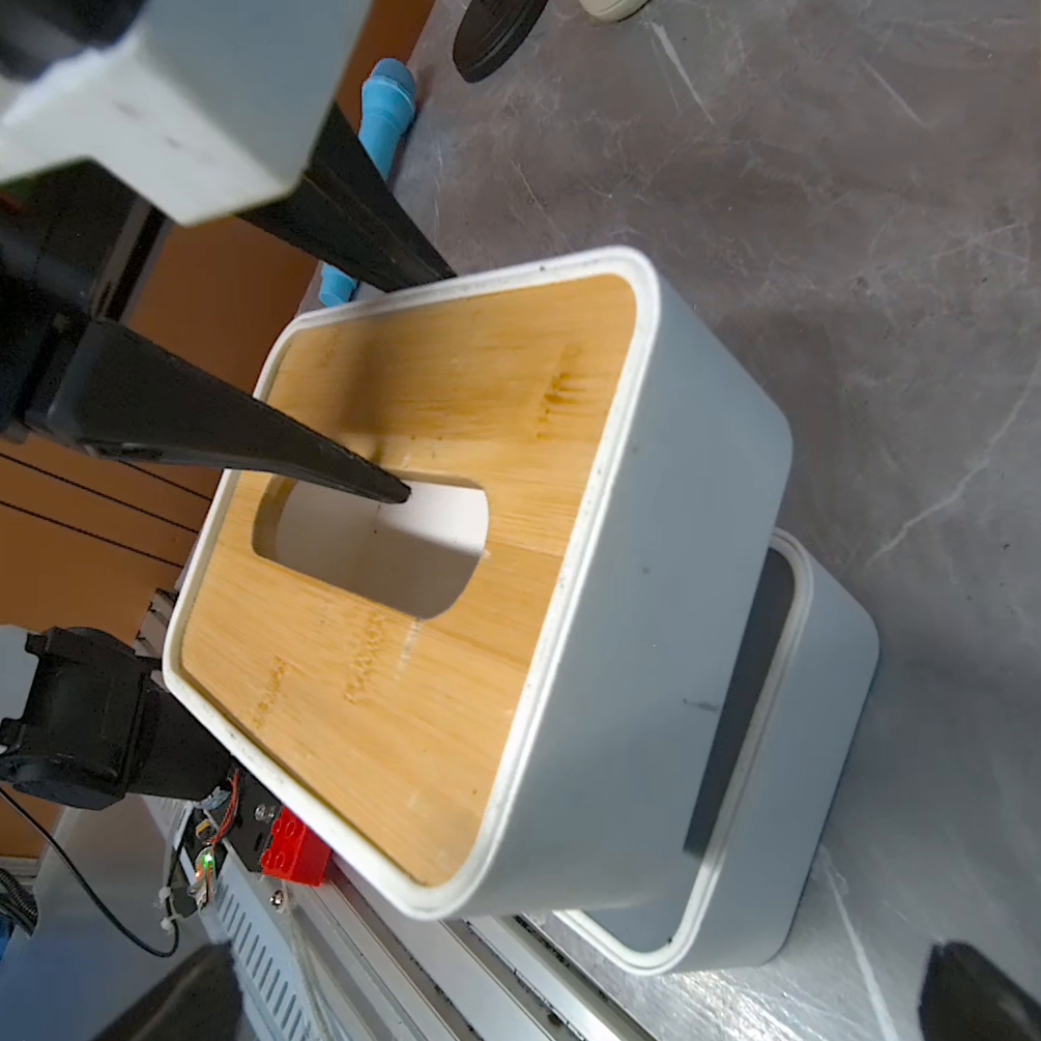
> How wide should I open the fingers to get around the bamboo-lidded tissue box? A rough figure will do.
Roughly 126 millimeters.
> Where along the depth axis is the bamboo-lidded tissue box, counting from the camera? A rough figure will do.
Roughly 141 millimeters.
